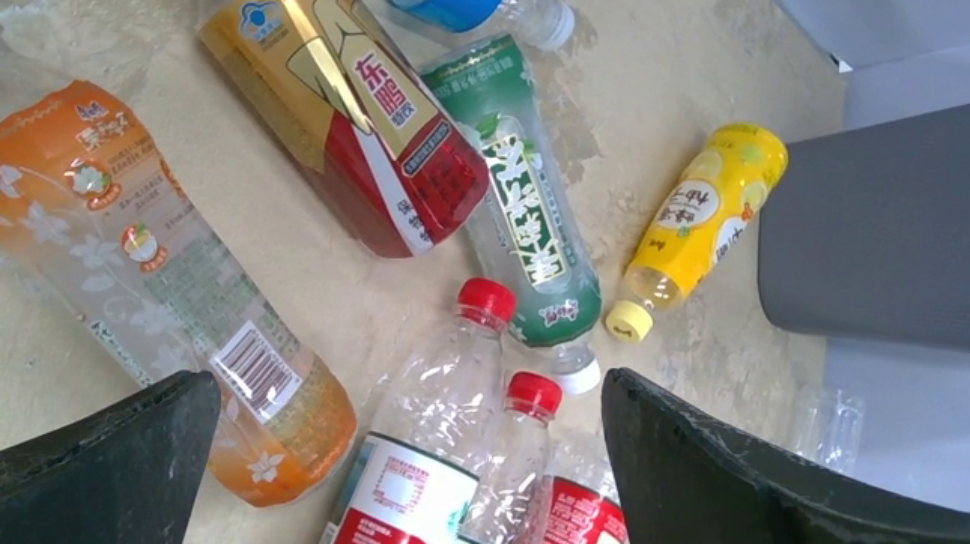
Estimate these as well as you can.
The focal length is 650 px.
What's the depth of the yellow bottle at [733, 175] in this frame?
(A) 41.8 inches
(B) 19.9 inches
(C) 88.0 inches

B

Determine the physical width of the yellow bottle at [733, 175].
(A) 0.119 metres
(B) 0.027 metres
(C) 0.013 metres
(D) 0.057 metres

D

